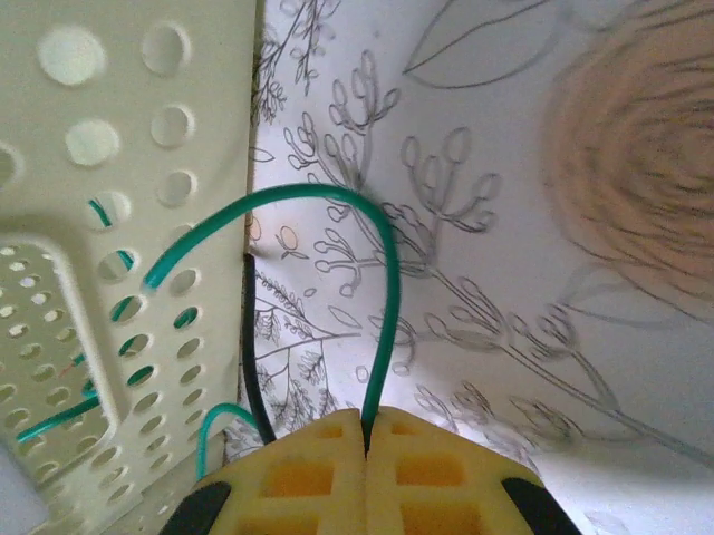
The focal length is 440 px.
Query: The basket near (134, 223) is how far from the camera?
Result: 3.5 in
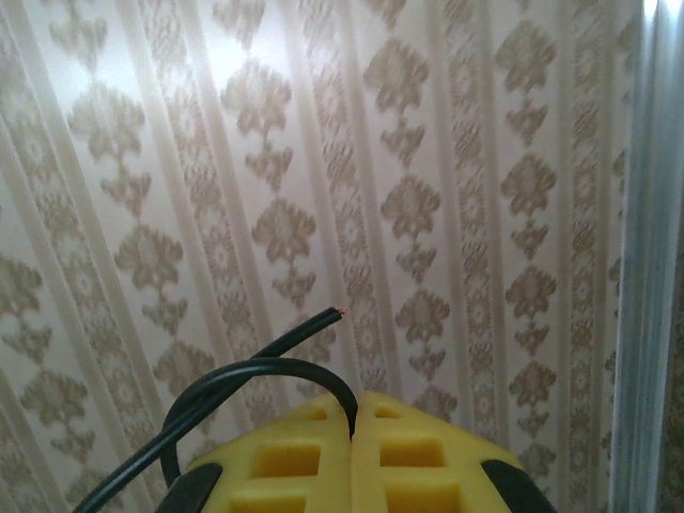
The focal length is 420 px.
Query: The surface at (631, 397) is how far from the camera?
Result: 22.3 in
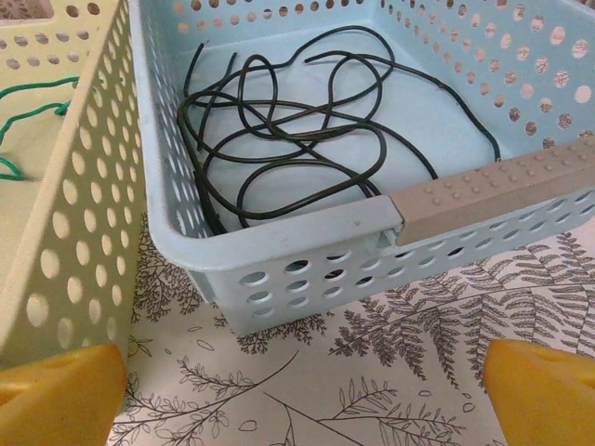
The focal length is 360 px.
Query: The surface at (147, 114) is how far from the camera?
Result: 5.0 in
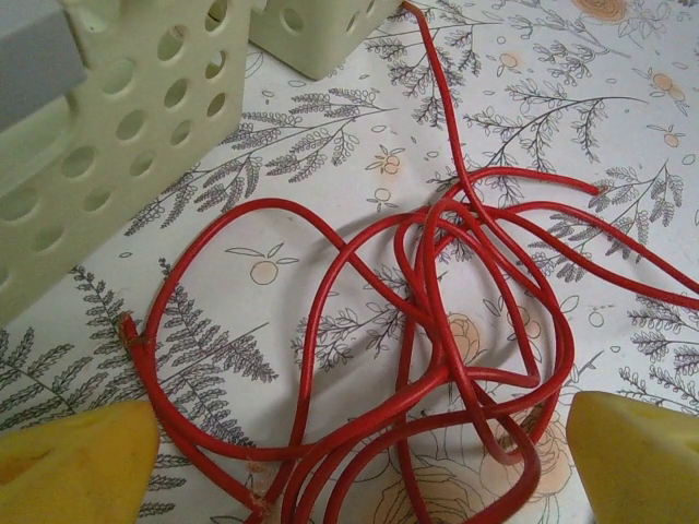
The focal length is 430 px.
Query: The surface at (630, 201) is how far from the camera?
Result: 7.2 in
